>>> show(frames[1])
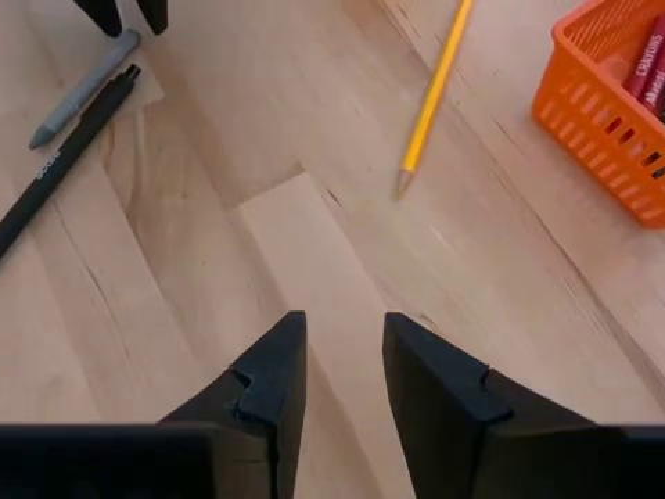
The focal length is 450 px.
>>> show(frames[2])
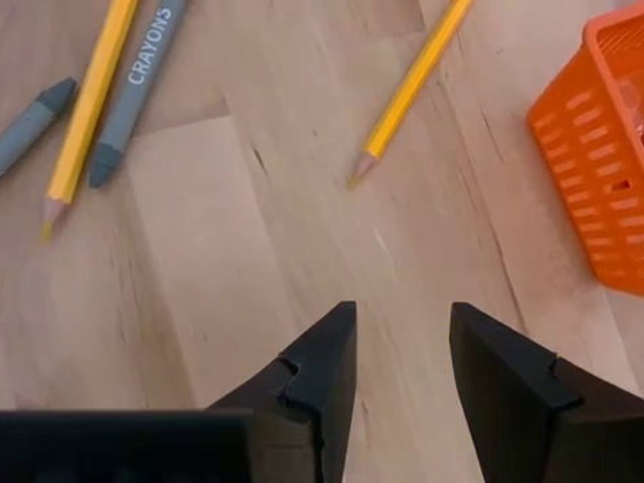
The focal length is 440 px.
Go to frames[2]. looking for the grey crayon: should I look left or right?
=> left
